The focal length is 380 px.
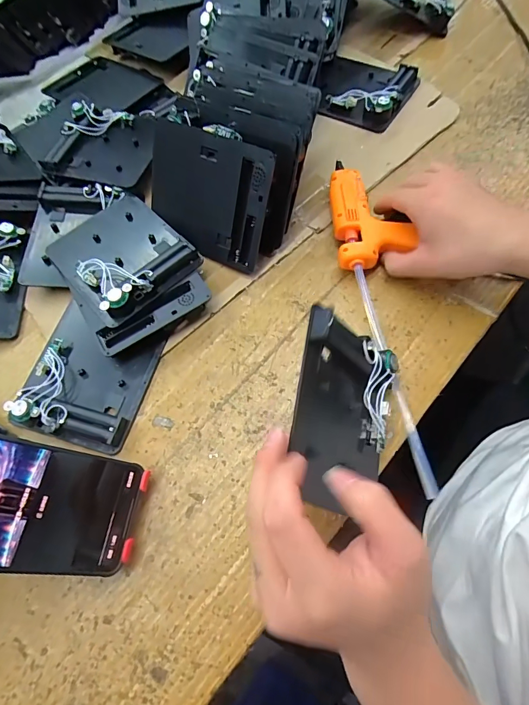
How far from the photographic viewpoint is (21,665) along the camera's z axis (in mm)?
271

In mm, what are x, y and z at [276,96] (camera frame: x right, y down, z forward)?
(12, -246, 369)

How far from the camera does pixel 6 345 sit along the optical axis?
0.385 m

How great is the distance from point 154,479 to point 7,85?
2.157 feet

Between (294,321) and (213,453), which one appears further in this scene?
(294,321)

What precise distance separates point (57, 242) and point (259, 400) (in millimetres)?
271

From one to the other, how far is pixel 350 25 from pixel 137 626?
30.17 inches

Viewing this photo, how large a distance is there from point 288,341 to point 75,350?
0.667ft

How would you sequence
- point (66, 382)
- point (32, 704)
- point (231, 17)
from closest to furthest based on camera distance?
point (32, 704) < point (66, 382) < point (231, 17)

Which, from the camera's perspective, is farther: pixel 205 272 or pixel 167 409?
pixel 205 272

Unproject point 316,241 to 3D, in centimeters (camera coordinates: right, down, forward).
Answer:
(5.5, -11.7, 40.5)

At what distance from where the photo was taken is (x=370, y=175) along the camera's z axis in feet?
1.420

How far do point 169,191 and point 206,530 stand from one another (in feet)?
1.044

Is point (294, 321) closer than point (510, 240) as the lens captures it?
No

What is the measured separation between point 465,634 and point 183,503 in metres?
0.257

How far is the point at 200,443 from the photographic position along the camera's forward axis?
12.84 inches

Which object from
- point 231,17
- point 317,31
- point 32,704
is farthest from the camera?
point 231,17

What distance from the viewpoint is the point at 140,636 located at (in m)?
0.273

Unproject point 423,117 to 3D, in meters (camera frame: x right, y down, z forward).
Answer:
(0.192, -0.285, 0.464)

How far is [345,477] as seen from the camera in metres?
0.210

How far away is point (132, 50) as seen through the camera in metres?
0.552

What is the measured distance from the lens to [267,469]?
19.7cm

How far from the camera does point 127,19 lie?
1.940ft
